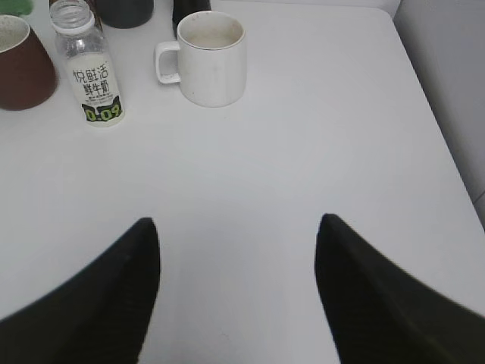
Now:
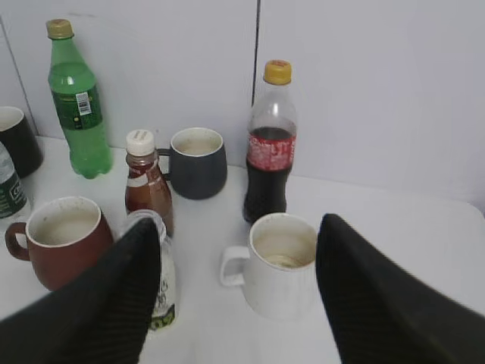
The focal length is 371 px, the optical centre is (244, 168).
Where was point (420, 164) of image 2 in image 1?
out of view
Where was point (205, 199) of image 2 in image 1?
[136, 29]
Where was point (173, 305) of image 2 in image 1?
[117, 97]
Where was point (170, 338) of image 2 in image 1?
[120, 128]
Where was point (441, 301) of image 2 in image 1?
on the gripper
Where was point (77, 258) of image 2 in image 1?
[15, 66]
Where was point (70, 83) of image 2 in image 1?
out of view
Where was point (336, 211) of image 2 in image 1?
[262, 24]
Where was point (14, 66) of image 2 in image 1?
out of view
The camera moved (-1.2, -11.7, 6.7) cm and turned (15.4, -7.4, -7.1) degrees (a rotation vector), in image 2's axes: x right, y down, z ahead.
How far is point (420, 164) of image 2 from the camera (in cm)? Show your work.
Same point in image 1: out of view, so can't triangulate
Depth ~ 57.2 cm
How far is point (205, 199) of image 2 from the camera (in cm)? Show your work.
Same point in image 1: (136, 29)
Lens distortion: small
Without the rotation = (136, 29) rotated by (-15.4, 7.4, 7.1) degrees = (202, 128)
Parallax in y = 128 - 199 = -71 px
Pixels from centre = 128 - 168 = -40 px
Depth = (focal length * move down - pixels from centre * move ahead) / parallax = (371 * (-11.7) - (-40) * 6.7) / (-71) = (-4340.7 - (-268)) / (-71) = -4072.7 / (-71) = 57.4 cm
